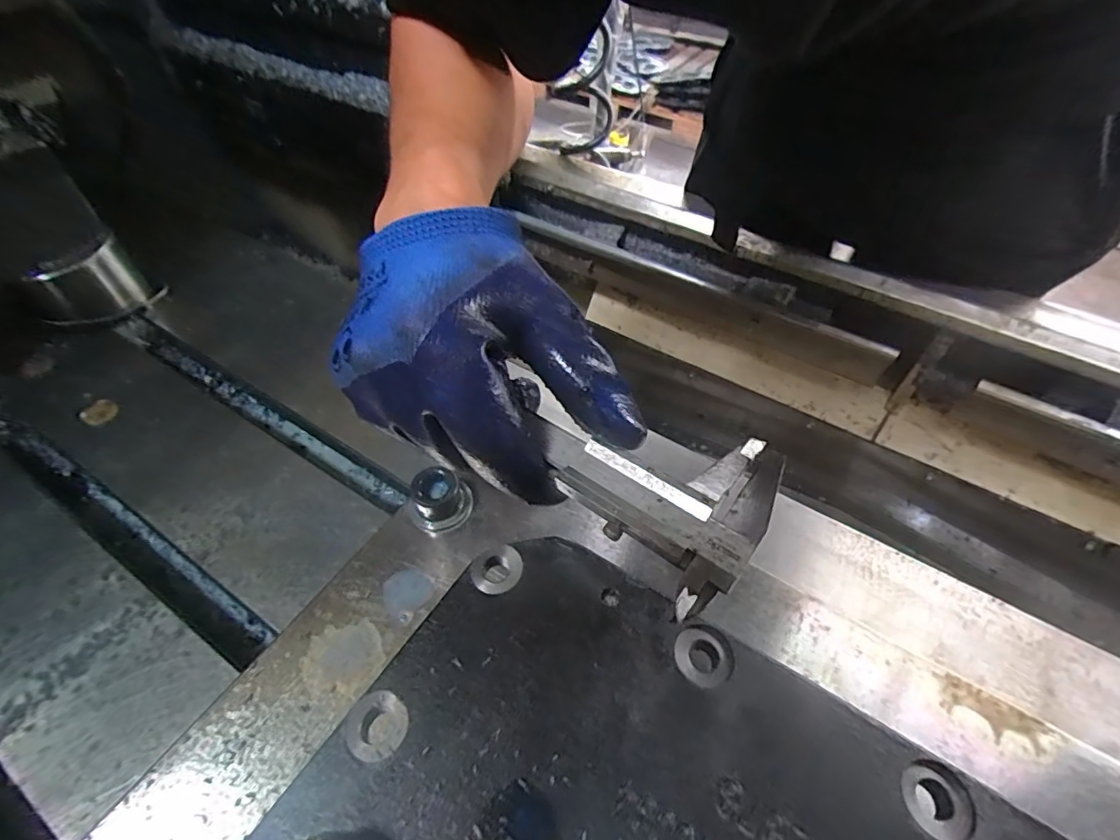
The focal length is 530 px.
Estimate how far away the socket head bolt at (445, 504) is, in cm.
26.6
